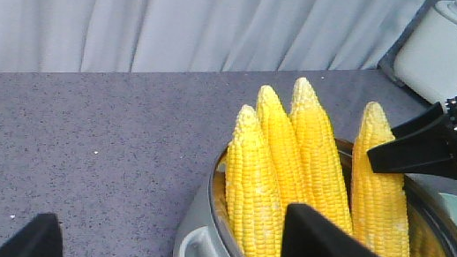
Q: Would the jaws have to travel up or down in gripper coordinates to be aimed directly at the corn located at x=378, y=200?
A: Move down.
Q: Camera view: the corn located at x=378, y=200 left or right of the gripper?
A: I'd say right.
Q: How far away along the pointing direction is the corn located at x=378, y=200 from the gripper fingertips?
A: Something like 25.0 cm.
